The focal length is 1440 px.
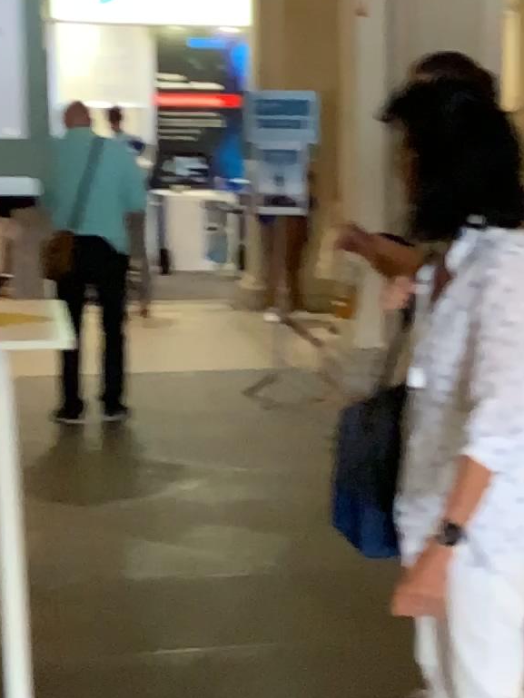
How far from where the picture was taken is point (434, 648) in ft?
9.49

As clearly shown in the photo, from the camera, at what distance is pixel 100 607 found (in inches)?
188

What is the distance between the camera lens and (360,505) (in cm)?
288

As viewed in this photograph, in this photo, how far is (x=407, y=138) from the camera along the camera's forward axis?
8.49 feet

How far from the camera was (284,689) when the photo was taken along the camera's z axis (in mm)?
3989

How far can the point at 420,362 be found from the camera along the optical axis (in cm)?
272

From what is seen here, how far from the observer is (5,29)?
1.98m

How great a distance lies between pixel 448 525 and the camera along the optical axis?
263cm
